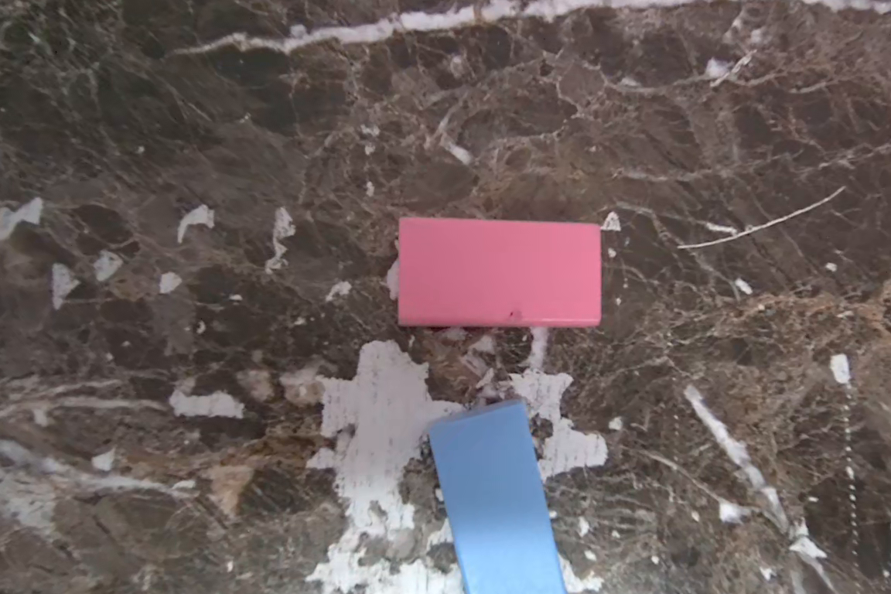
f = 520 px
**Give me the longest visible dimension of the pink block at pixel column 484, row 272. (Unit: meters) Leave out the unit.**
0.059

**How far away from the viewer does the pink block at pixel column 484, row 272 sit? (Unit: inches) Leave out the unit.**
5.9

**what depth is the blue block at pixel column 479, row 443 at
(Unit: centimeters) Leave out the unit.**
14.9

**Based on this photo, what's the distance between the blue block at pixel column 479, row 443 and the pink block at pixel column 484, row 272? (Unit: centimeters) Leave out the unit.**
4.6

